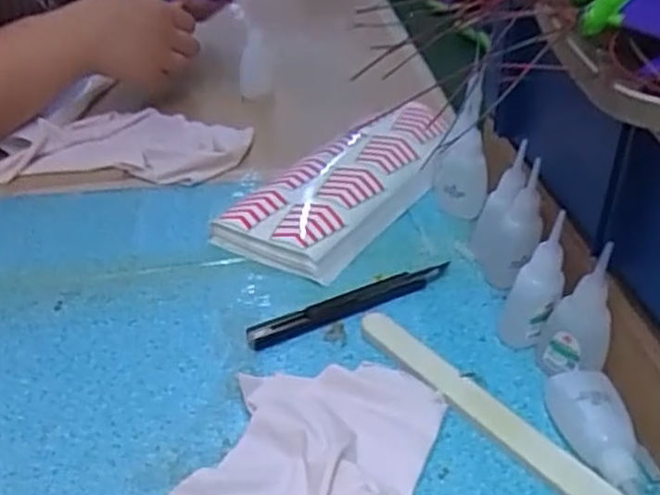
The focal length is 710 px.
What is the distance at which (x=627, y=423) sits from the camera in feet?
1.18

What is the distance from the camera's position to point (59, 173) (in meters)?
0.58

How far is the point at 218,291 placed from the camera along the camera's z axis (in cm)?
46.2

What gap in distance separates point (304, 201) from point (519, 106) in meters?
0.16

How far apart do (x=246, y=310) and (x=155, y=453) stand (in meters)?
0.12

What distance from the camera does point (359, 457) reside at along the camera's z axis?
1.166 ft

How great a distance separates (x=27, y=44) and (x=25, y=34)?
0.47 inches

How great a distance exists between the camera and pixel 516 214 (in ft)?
1.48

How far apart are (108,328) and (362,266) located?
0.557 feet

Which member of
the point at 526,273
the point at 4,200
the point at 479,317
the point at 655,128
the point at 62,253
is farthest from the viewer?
the point at 4,200

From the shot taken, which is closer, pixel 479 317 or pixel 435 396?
pixel 435 396

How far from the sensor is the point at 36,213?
0.54 metres

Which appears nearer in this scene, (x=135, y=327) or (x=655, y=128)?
(x=655, y=128)

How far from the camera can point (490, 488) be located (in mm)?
344

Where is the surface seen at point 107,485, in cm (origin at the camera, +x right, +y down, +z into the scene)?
(-10.9, 11.7, 34.4)

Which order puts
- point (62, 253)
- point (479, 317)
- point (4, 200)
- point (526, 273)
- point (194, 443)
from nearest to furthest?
point (194, 443) < point (526, 273) < point (479, 317) < point (62, 253) < point (4, 200)

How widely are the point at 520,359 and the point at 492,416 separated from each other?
51 mm

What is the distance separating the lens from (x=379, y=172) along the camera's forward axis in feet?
1.76

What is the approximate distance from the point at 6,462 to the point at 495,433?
0.822ft

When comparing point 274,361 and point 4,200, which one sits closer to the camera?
point 274,361

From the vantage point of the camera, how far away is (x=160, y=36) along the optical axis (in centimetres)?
65.3

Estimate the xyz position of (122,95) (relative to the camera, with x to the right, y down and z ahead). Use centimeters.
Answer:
(-19.7, -14.5, 67.1)

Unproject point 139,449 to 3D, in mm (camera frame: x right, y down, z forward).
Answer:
(-98, 104, 361)
